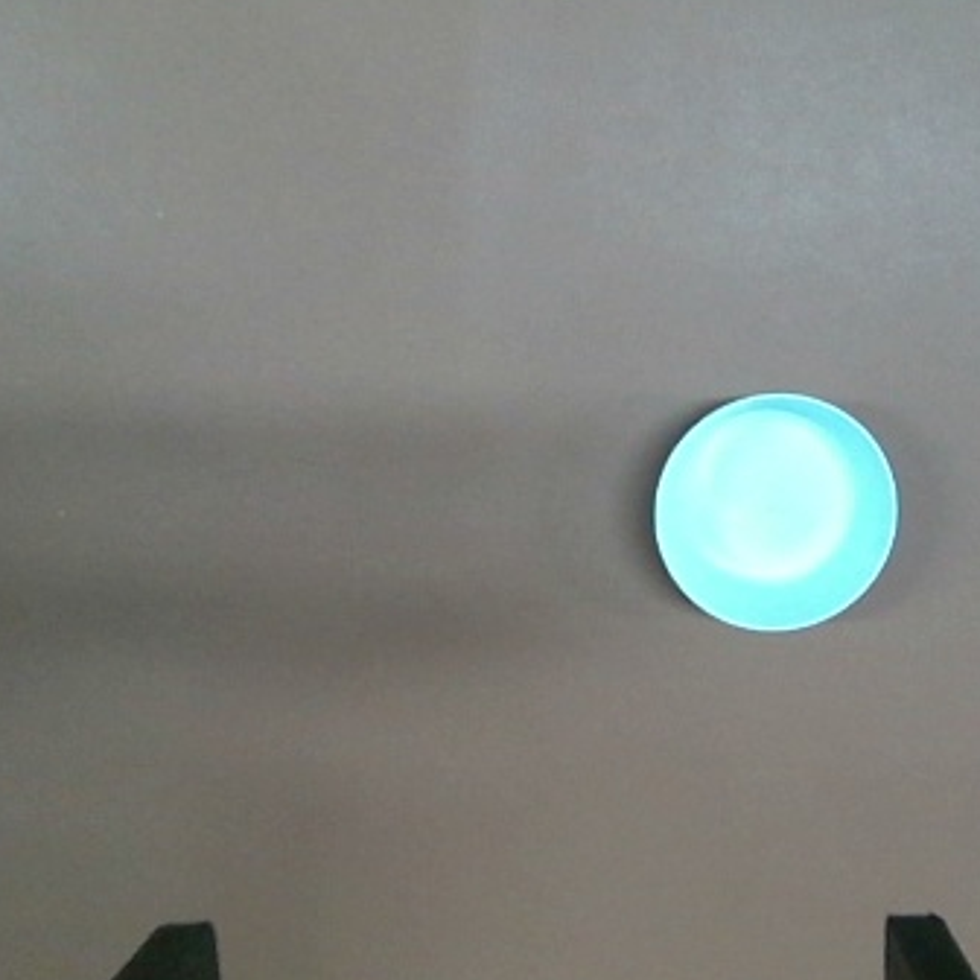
[INFO] the light blue bowl seen at [780, 500] distance from lens: 59 centimeters
[INFO] jaw alignment to the light blue bowl seen at [780, 500]: 9 centimeters to the right, 2 centimeters up
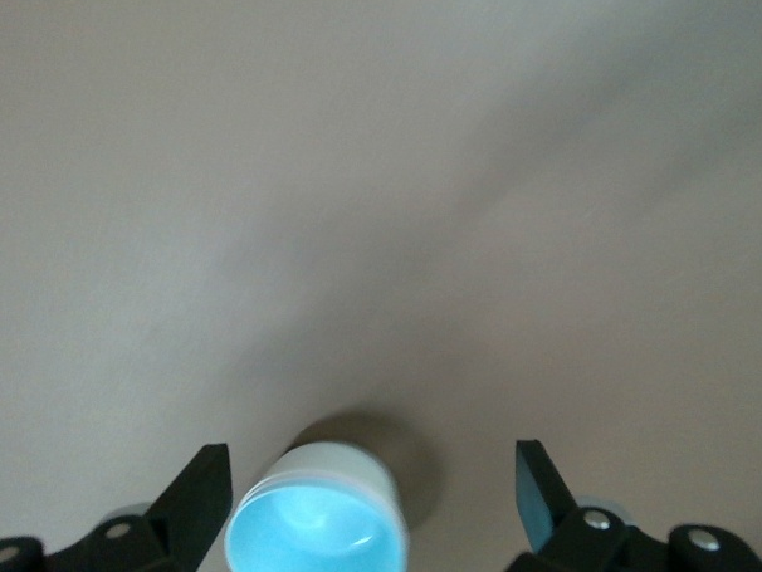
[INFO] the white cup seen at [322, 512] distance from lens: 33 centimeters
[INFO] jaw alignment to the white cup seen at [322, 512]: 5 centimeters to the left, 13 centimeters down
